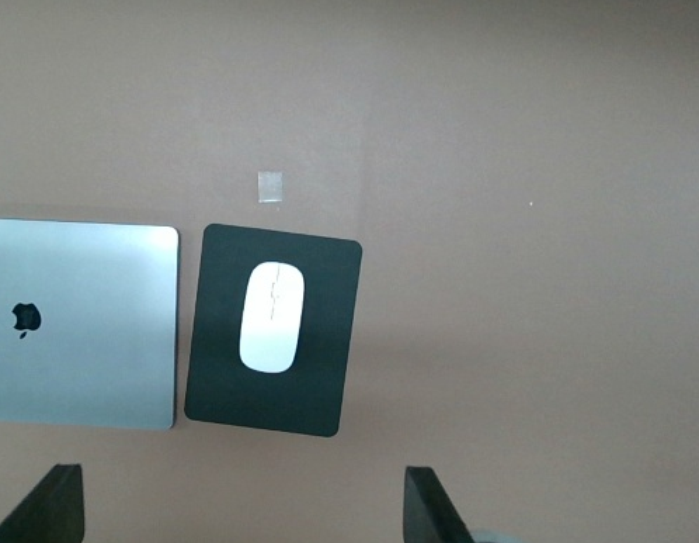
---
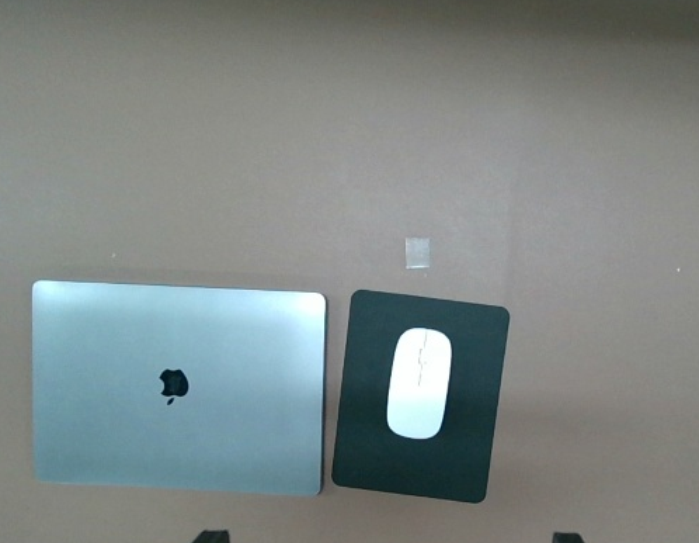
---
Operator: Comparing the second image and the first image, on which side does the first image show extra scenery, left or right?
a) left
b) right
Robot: b
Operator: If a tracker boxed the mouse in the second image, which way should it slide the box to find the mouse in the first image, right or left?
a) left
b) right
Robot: a
